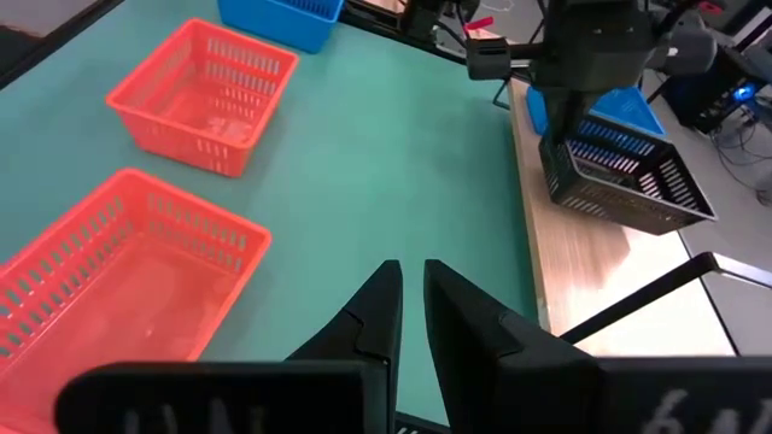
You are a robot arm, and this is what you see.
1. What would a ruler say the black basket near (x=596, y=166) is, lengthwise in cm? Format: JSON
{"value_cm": 17.5}
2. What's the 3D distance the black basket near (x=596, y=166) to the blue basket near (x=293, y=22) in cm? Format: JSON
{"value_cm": 40.1}
